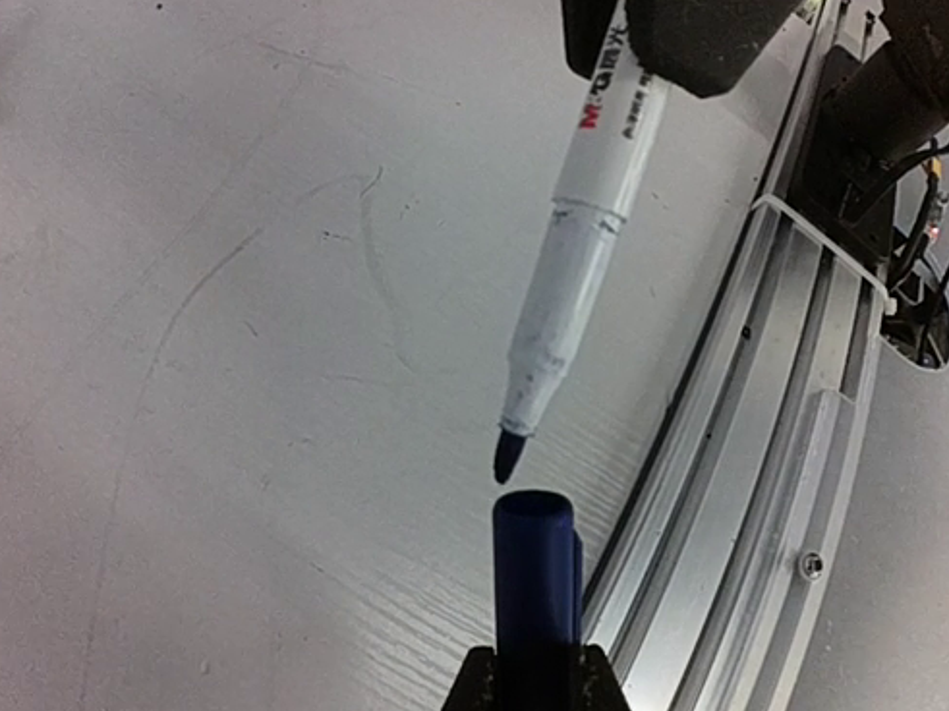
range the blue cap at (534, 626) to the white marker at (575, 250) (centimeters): 5.1
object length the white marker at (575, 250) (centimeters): 4.9
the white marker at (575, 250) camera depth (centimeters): 7.8
